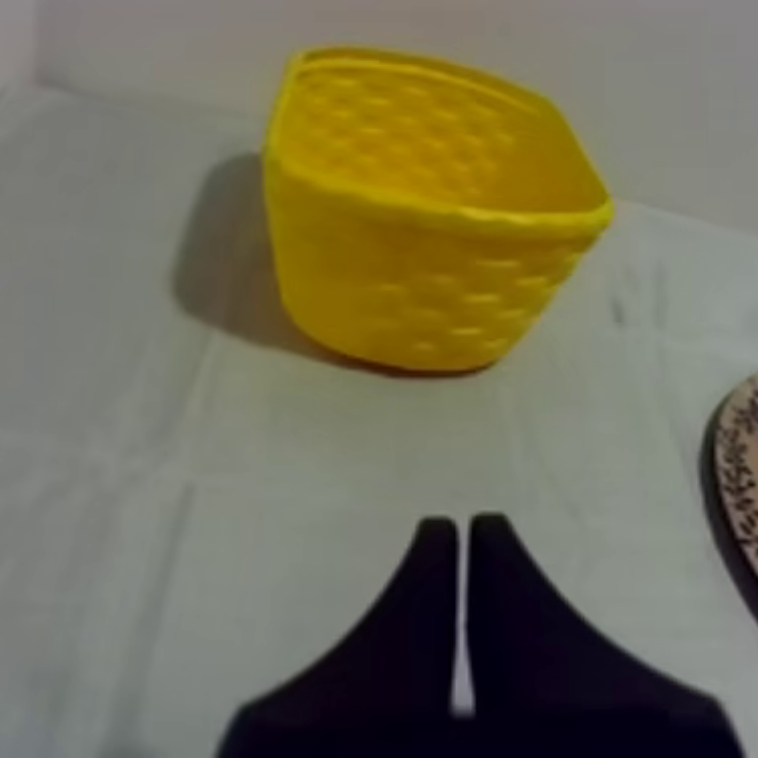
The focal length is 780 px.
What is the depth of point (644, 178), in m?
0.686
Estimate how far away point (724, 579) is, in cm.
37.8
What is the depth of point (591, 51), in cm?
61.3
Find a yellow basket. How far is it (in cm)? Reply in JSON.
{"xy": [440, 206], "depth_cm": 35.8}
